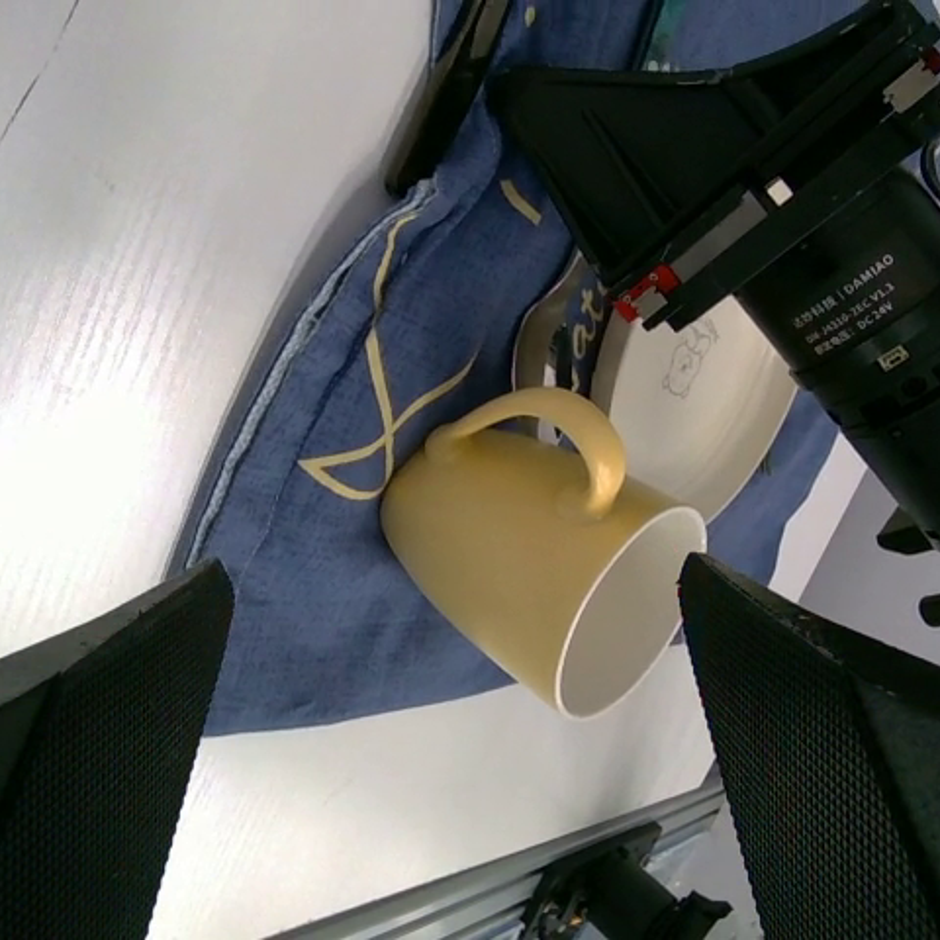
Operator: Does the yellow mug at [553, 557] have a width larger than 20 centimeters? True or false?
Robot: False
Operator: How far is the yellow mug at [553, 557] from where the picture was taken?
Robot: 22.8 centimeters
